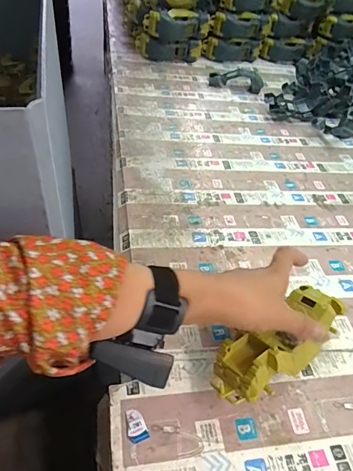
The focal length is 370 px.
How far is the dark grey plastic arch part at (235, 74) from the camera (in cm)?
92.4
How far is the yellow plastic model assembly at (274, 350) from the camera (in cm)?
39.1
